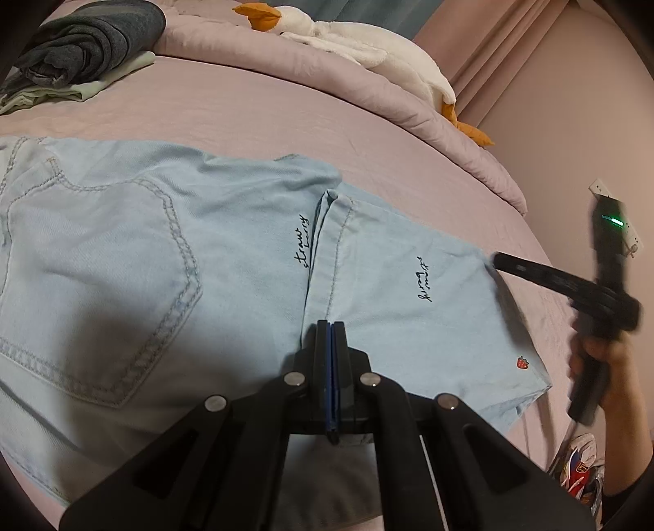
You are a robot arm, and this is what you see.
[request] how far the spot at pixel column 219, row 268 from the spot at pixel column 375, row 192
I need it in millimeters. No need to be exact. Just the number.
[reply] 172
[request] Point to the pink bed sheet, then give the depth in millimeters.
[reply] column 245, row 106, 225 millimetres
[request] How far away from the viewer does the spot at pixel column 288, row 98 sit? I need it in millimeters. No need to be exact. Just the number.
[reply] 289
